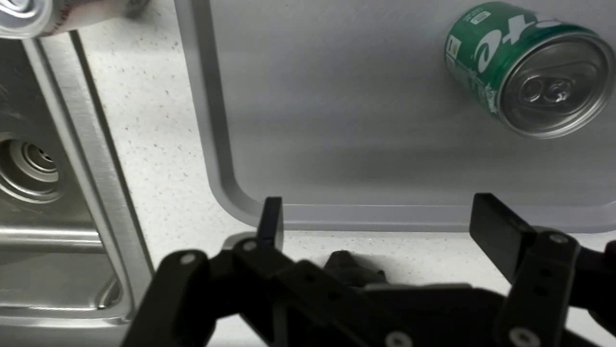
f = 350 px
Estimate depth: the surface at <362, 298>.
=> 8.1cm.
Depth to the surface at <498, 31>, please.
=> 19.4cm.
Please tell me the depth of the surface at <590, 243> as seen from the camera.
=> 36.4cm.
